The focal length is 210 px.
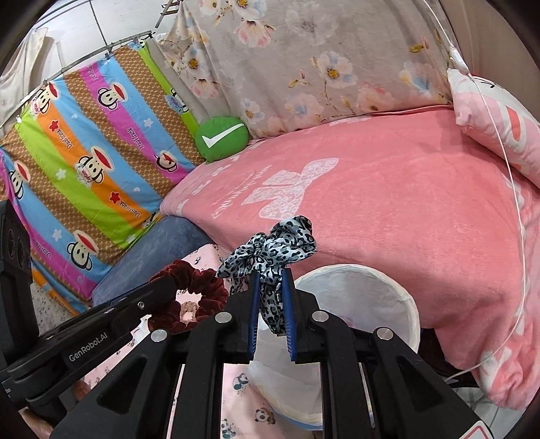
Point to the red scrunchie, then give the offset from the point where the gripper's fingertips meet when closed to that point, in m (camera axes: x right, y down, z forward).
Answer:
[213,290], offset (-0.051, 0.018, 0.041)

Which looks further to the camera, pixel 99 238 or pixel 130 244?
pixel 130 244

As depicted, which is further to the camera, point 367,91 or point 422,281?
point 367,91

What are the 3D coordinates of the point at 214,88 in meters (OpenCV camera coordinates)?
(-0.346, -0.839, 1.030)

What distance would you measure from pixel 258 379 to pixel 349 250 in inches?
9.53

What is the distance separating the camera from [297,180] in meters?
0.57

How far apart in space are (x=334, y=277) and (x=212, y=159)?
1.18 m

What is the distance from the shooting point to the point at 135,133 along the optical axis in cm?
92.2

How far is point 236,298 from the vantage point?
0.09 m

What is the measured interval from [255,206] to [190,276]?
400 millimetres

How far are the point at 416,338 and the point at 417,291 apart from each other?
0.09m

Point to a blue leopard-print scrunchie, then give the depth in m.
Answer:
[273, 253], 0.121 m

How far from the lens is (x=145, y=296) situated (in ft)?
0.37

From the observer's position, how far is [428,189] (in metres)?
0.31

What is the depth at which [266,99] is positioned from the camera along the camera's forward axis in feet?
3.10

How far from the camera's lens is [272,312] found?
0.12m

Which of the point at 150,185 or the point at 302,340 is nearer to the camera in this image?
the point at 302,340

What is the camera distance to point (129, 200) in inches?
38.27

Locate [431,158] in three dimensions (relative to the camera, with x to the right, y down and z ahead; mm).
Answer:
(361, -155, 351)
